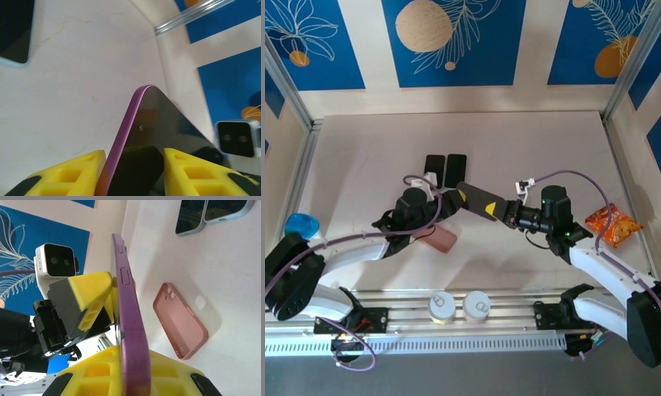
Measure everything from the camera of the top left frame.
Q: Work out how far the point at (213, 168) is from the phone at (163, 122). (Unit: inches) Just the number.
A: 1.6
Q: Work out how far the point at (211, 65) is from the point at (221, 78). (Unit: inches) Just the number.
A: 2.6
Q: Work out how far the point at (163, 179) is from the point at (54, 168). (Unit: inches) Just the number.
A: 2.4
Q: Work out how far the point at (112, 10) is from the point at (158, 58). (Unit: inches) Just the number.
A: 11.8
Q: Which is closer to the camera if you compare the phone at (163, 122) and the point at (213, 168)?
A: point at (213, 168)
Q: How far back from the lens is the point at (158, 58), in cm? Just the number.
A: 68.3
